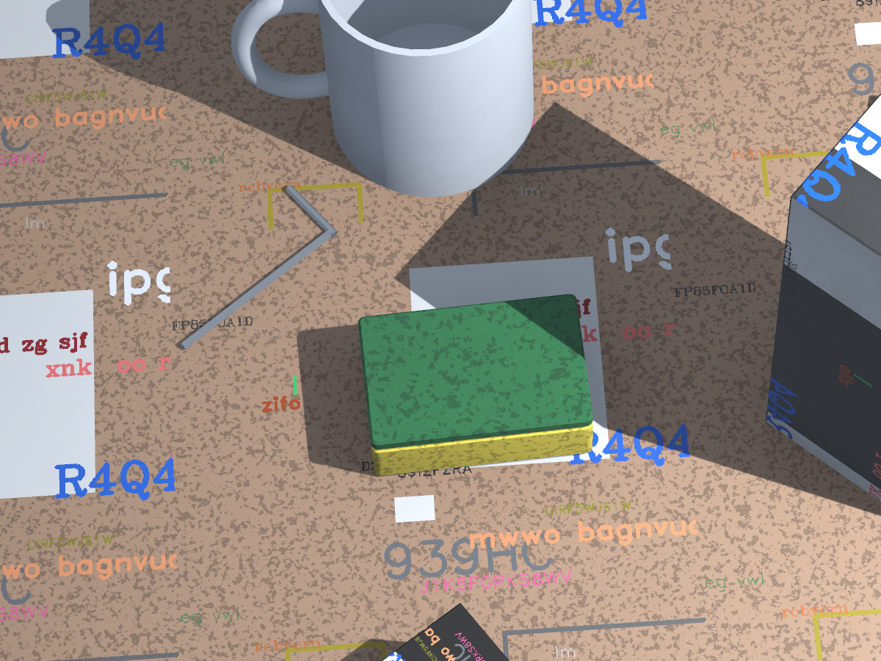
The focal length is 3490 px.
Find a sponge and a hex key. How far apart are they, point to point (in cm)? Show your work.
Sponge: pixel (476, 384), depth ≈ 136.6 cm
Hex key: pixel (274, 275), depth ≈ 142.3 cm
Gap in the image plane ≈ 9.3 cm
Depth gap = 142.3 − 136.6 = 5.7 cm
Straight-line distance = √(gap in the image plane² + depth gap²) = √(9.3² + 5.7²) = 10.9 cm
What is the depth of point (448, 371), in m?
1.369
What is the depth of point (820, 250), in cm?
124.1
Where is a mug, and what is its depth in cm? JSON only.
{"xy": [412, 94], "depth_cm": 136.8}
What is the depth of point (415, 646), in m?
1.303
